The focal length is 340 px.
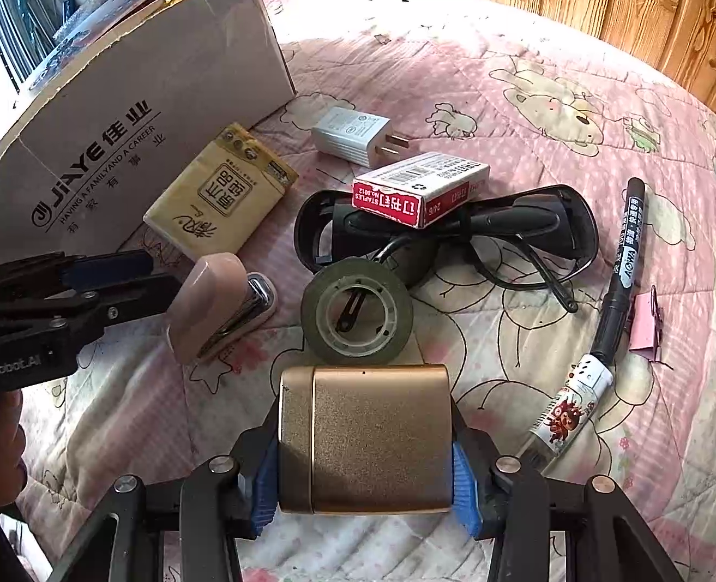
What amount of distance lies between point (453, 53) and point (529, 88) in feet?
0.27

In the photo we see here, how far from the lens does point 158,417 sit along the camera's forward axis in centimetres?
15.0

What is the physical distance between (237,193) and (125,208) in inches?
4.37

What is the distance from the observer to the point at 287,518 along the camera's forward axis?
4.83 inches

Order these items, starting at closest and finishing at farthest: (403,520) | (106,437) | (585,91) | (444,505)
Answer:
(444,505), (403,520), (106,437), (585,91)

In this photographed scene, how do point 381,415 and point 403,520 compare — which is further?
point 403,520

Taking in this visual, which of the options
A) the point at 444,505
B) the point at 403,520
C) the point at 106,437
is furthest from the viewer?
the point at 106,437

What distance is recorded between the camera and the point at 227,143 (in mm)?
160

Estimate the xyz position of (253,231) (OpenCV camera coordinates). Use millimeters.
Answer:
(-61, -35, 189)

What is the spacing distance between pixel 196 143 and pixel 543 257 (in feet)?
0.80

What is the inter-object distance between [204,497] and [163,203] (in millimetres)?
141

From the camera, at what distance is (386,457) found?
0.09m

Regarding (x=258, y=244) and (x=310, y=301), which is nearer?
(x=310, y=301)

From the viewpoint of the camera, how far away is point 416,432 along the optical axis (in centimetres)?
8.9

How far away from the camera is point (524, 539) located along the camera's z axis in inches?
1.82

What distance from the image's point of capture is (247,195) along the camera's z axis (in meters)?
0.17

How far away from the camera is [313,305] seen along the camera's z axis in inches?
5.48

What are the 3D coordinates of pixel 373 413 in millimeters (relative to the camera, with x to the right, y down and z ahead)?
(5, 35, 92)

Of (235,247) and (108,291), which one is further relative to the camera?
(235,247)

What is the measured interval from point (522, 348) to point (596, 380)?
4.0 centimetres

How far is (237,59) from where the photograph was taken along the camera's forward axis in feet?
0.61

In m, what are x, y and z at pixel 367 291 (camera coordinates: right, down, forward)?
(0.004, 0.000, 0.149)

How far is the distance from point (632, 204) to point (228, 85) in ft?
0.92
